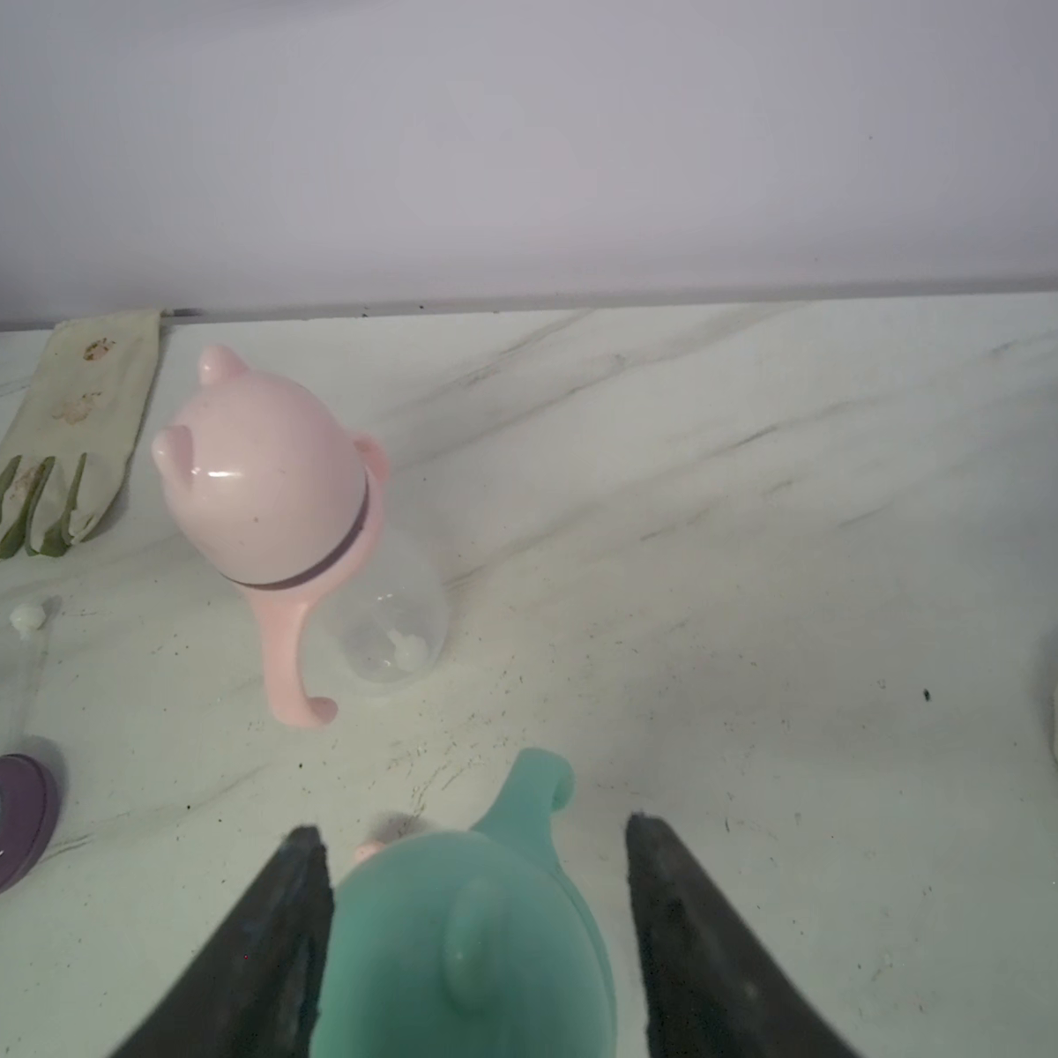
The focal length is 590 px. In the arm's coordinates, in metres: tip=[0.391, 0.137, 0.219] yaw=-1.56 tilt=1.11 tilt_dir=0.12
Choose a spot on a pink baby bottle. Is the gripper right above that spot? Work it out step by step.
Pink baby bottle: pixel (269, 479)
Where the gripper would land: (573, 939)
Gap right in the picture ≈ -0.075 m
Gap up in the picture ≈ 0.106 m
Picture right, in the arm's axes = (cos(yaw), sin(yaw)) = (cos(-1.56), sin(-1.56)) = (0.011, -1.000)
Picture up, in the arm's axes = (-sin(yaw), cos(yaw)) = (1.000, 0.011)
Move = gap right · picture right + gap up · picture up = -0.075 · (0.011, -1.000) + 0.106 · (1.000, 0.011) = (0.105, 0.076) m
Target = tip + move = (0.391, 0.137) + (0.105, 0.076) = (0.496, 0.213) m
Length of the move = √(0.105² + 0.076²) = 0.130 m
Lined up (within 0.02 m)? 0.130 ≥ 0.02, so no
